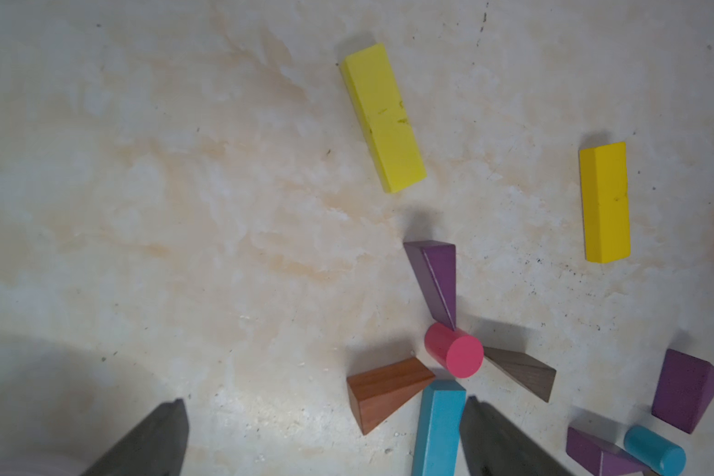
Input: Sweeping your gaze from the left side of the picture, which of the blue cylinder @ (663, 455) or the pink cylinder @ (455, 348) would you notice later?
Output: the blue cylinder
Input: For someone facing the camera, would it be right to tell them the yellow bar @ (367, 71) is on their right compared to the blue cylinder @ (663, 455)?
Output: yes
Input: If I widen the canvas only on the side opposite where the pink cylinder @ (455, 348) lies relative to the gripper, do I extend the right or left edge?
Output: left
